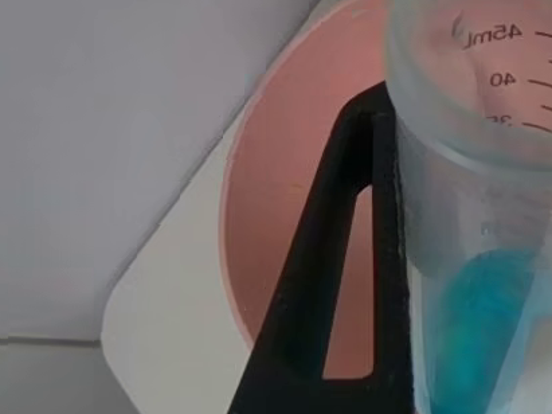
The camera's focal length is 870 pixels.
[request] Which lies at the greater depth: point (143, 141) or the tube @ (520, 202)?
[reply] Point (143, 141) is the farther one.
